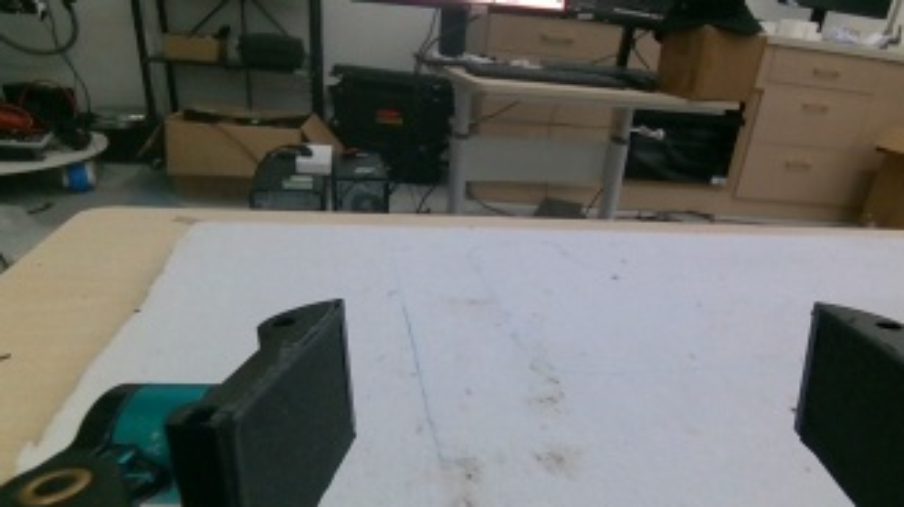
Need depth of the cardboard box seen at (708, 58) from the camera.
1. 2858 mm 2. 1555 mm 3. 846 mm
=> 2
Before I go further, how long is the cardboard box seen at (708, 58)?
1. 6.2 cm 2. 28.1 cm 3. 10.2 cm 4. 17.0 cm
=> 2
